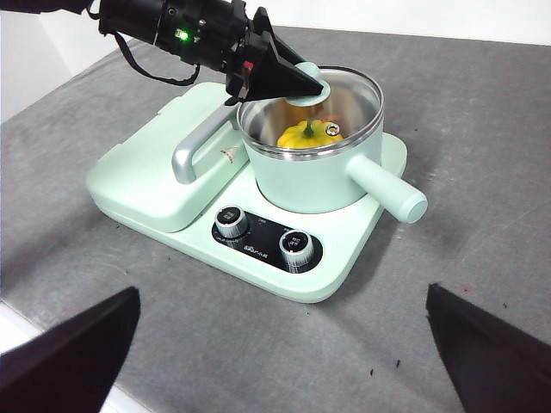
Sideways move to line up with the pumpkin seen at (304,134), please. [millimeters] Number only. Use signs: + is right. Answer: 25
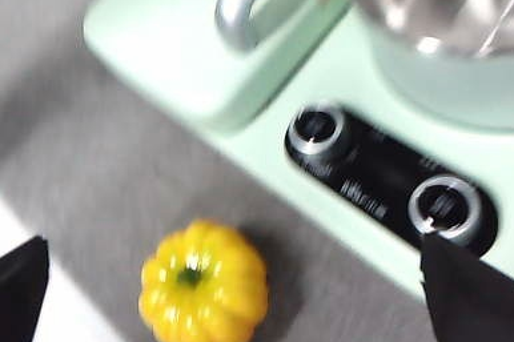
Sideways move to line up with the pumpkin, please. [millimeters] Number only. Positive means right. Answer: -20
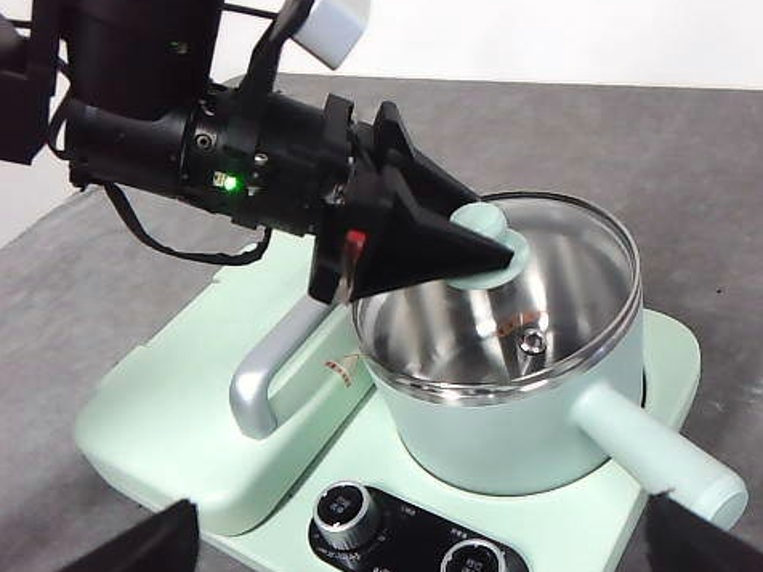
Sideways move to line up with the steamer seen at (505,430), please. [millimeters] Number only. Count right as positive. Answer: 41
